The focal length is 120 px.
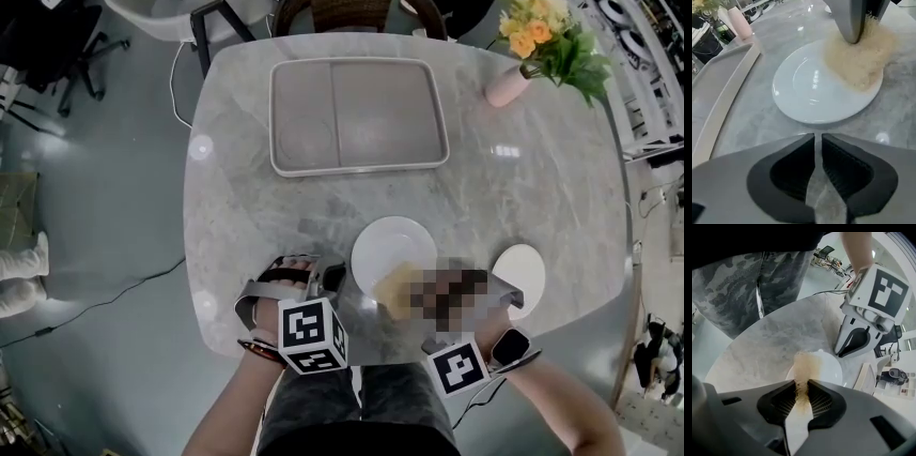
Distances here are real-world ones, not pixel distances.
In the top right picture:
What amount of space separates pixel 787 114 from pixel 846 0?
13.2 centimetres

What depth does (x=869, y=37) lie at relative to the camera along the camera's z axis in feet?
0.304

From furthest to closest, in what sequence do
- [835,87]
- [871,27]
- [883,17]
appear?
[883,17], [835,87], [871,27]

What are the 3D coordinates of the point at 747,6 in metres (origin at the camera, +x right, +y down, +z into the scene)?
(-1.471, -2.402, 1.976)

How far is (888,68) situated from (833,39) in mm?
82

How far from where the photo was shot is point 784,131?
141 millimetres

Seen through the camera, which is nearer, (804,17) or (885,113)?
(885,113)

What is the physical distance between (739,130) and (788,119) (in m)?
0.081

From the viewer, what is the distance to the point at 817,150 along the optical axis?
12.5cm

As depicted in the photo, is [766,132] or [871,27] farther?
[766,132]

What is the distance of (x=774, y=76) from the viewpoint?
0.598ft

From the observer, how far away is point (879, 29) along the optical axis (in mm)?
84

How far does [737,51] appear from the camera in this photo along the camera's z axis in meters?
0.268

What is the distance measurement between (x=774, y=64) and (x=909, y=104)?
0.221 m

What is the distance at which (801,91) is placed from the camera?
15.2cm

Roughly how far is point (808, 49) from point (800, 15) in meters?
0.249

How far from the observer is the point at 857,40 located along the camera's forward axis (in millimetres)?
100

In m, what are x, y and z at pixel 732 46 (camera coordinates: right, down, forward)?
(-0.298, -0.243, 0.389)

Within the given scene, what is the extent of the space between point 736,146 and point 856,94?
0.166 meters

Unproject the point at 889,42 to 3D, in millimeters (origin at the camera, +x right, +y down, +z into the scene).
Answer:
(80, -61, 80)

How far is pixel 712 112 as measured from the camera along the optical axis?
16.8 centimetres

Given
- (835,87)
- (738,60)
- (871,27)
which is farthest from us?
(738,60)

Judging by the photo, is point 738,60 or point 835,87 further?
point 738,60
